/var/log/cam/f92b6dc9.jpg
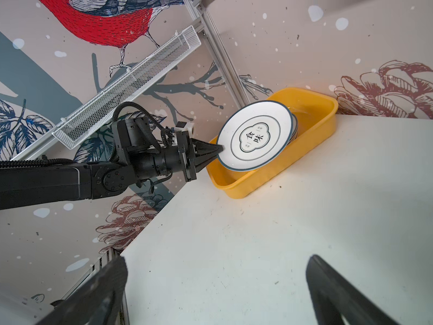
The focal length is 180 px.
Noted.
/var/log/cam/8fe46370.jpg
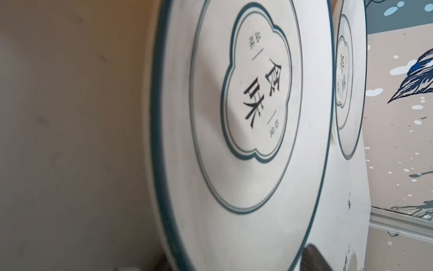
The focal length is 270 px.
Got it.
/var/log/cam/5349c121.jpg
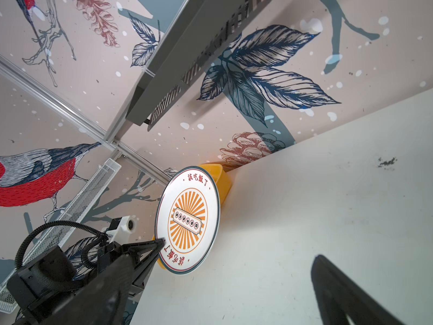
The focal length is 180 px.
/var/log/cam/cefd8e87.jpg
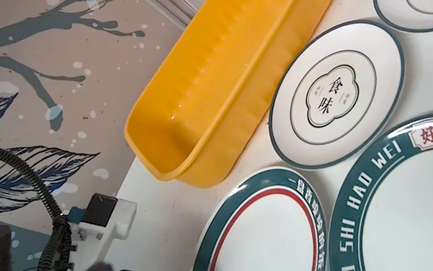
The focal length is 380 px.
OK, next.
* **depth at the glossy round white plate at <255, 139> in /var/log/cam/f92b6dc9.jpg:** 0.406 meters
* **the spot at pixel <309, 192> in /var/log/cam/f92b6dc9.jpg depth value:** 0.388 meters
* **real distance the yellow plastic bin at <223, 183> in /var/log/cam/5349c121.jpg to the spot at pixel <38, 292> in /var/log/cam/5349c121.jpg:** 0.455 meters
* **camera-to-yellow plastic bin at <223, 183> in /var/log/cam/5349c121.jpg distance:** 0.613 meters
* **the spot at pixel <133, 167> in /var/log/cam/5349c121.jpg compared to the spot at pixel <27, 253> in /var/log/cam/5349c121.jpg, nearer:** The spot at pixel <27, 253> in /var/log/cam/5349c121.jpg
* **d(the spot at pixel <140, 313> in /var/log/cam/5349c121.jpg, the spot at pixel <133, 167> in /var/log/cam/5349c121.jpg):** 0.529 meters
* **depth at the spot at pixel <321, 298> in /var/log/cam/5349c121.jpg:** 0.084 meters
